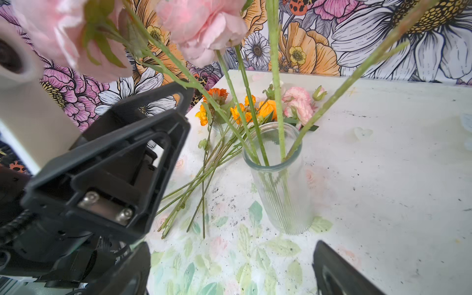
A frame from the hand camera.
### After releasing the pink flower located at (205, 25), which way in the camera image should the wrist move to get to the vase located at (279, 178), right or left?
right

### Suppose the image is mirrored top-to-bottom; is the pink flower located at (205, 25) then positioned higher in it than the vase?
no

### If you read the image row by row starting at the top edge, which of the pink flower located at (205, 25) or the vase comes up first?
the pink flower

### If this image were mirrored left-to-right, would the vase then be to the left or right of the pink flower located at (205, 25)?
left

